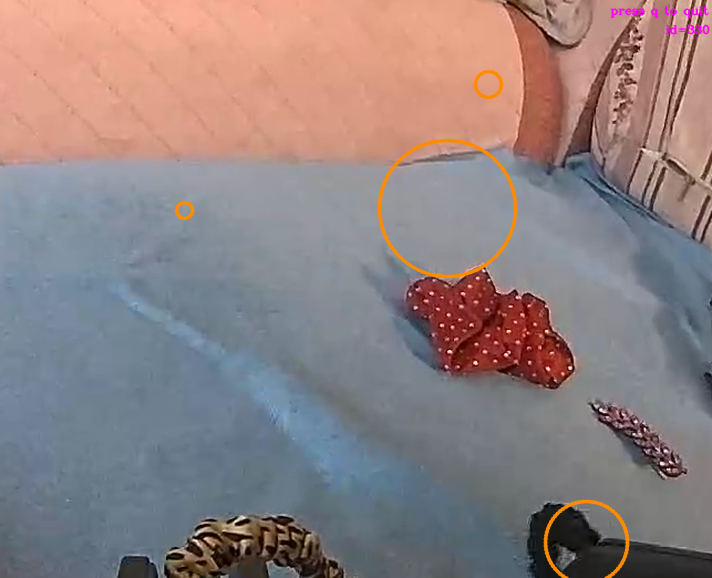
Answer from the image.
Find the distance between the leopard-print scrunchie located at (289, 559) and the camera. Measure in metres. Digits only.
0.126

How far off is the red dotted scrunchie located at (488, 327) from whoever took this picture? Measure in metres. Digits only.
0.364

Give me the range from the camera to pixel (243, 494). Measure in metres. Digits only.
0.249

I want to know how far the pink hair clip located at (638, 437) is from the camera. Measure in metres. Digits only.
0.363

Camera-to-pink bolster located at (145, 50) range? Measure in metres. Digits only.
0.496

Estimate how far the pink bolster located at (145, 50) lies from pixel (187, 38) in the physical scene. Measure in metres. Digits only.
0.036

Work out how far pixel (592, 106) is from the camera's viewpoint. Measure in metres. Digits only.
0.792

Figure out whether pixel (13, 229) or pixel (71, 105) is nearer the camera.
pixel (13, 229)

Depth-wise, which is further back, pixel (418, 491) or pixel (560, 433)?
pixel (560, 433)

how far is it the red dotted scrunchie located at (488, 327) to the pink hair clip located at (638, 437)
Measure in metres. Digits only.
0.110

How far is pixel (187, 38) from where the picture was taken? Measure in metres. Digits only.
0.512

